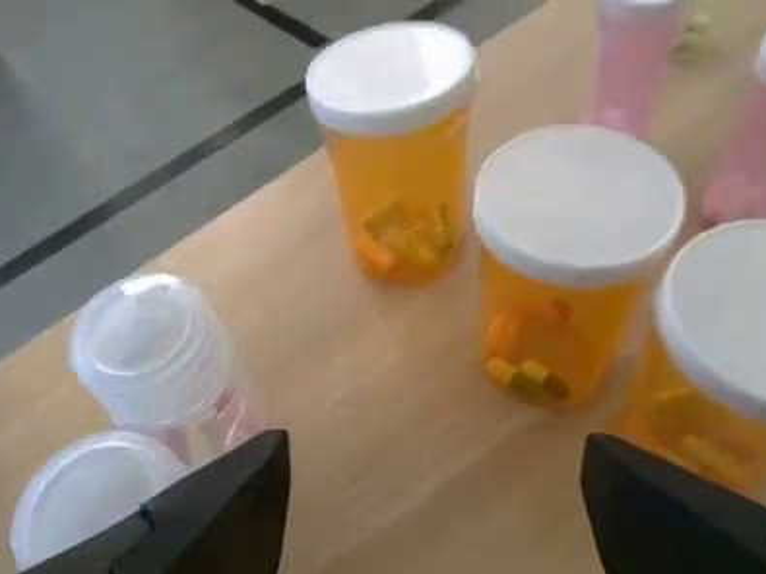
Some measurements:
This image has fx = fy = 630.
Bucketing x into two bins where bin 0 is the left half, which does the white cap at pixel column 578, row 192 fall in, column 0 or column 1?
column 1
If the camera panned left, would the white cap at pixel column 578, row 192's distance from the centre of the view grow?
yes
